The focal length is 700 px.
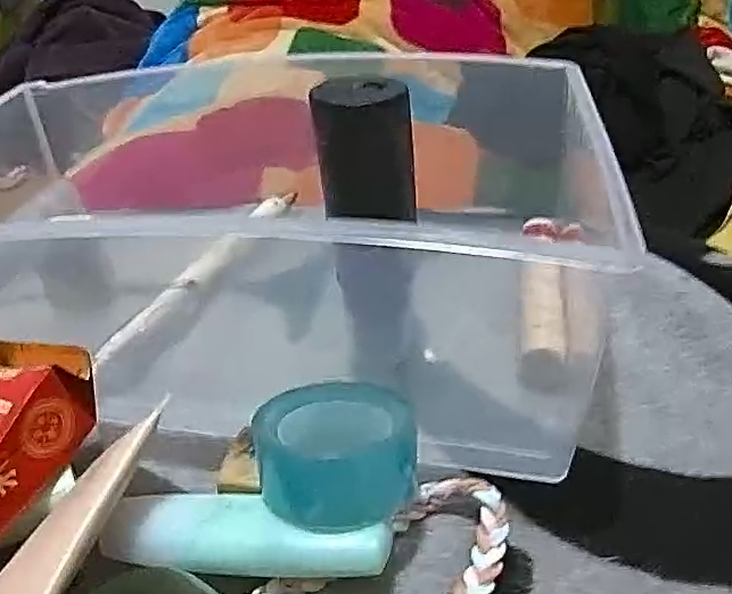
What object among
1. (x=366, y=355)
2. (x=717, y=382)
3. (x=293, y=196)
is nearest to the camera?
(x=366, y=355)

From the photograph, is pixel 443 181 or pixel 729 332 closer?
pixel 729 332

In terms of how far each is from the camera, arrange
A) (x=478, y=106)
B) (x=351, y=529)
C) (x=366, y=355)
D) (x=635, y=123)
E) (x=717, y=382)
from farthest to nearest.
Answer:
(x=635, y=123) → (x=478, y=106) → (x=717, y=382) → (x=366, y=355) → (x=351, y=529)

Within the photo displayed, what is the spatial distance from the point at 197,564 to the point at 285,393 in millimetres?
47

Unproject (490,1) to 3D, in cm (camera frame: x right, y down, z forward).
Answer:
(16.7, -36.8, 81.2)

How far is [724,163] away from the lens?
0.573 metres

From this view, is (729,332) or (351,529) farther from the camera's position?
(729,332)

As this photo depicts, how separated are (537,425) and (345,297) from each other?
0.059 m

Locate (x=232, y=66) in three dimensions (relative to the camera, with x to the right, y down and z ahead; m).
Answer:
(-0.052, -0.103, 0.295)

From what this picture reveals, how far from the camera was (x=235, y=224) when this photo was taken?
16.0 cm

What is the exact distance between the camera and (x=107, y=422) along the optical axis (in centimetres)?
20.8

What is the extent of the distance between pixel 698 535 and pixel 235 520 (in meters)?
0.125

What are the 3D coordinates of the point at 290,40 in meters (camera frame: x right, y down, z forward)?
(-0.067, -0.283, 0.734)

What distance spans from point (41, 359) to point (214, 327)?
2.04 inches

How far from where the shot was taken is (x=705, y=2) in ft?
2.568

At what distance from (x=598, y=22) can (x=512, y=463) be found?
2.510 ft

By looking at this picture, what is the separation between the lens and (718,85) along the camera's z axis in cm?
65.5

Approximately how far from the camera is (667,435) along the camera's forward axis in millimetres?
202

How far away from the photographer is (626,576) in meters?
0.160

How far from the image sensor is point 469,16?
2.616 ft

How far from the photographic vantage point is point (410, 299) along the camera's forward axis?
161mm

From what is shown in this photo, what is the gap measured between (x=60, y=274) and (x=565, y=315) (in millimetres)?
126
